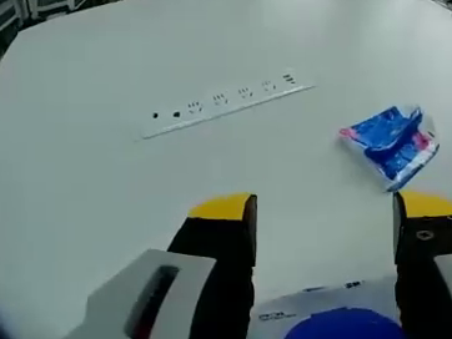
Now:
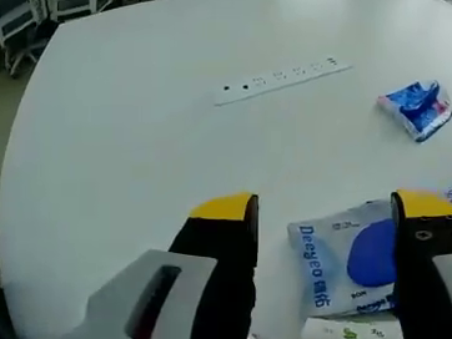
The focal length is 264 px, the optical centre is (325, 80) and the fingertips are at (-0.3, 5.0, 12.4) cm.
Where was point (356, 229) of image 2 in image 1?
[290, 321]
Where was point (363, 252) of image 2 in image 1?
out of view
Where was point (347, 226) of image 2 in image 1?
[279, 316]
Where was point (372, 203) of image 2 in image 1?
[315, 291]
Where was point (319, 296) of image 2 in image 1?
out of view
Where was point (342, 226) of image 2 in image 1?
[272, 316]
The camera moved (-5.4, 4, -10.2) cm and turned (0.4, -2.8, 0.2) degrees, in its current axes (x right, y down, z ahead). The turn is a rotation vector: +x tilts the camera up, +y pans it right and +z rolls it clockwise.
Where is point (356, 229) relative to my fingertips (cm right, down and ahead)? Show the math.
Match in image 1: (290, 321)
Lens distortion: too large to triangulate
Estimated depth: about 24.8 cm
Right of the camera: about 3.3 cm
Down from the camera: about 16.0 cm
Offset = (right, down, depth) - fingertips = (3.3, 16.0, 24.8) - (-0.3, 5.0, 12.4) = (3.6, 11.0, 12.4) cm
Between the fingers? no
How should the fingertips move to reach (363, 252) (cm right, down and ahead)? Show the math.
Match in image 1: out of view, so can't triangulate
Estimated depth: about 22.2 cm
Right of the camera: about 3.9 cm
Down from the camera: about 17.3 cm
Offset = (right, down, depth) - fingertips = (3.9, 17.3, 22.2) - (-0.3, 5.0, 12.4) = (4.2, 12.3, 9.8) cm
Between the fingers? no
